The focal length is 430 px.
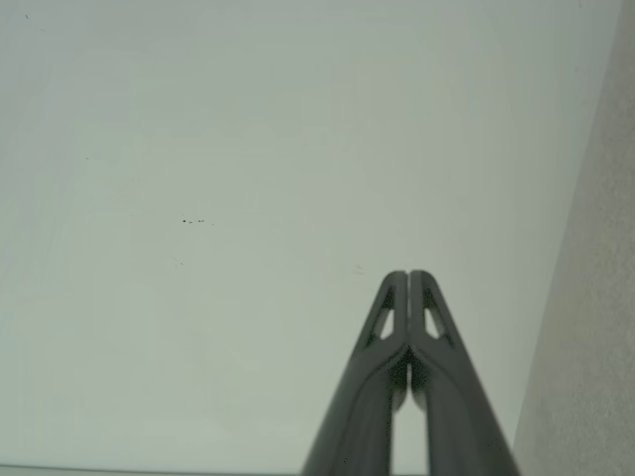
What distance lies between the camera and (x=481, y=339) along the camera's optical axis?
0.72 metres

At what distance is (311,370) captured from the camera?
84.1 cm

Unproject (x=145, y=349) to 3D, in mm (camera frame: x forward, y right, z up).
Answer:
(879, -324, -215)

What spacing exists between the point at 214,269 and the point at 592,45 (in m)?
0.64

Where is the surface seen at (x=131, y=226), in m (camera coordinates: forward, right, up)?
(0.730, -0.285, 0.018)

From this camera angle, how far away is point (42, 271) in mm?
813

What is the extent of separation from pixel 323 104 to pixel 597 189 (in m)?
0.37

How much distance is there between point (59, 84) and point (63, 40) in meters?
0.06

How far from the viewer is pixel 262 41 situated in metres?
0.54

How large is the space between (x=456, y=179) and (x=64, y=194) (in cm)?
59.0

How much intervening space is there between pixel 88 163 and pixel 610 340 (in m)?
0.70

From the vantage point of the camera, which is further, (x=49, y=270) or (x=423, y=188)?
(x=49, y=270)

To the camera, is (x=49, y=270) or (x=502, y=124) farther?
(x=49, y=270)

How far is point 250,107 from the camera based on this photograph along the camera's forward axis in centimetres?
58.9

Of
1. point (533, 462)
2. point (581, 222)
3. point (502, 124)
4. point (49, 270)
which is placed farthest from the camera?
point (49, 270)

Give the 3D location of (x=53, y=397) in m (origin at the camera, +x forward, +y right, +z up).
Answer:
(1.013, -0.569, -0.350)

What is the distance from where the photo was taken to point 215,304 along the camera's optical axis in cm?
78.6

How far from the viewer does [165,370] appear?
0.91 meters

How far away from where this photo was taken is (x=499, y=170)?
1.814ft

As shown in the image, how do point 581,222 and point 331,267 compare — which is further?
point 331,267

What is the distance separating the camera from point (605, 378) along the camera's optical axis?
258mm

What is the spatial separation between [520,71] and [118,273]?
2.304 feet

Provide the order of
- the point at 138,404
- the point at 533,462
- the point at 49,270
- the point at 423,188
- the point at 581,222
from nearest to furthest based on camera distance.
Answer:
the point at 581,222 < the point at 533,462 < the point at 423,188 < the point at 49,270 < the point at 138,404
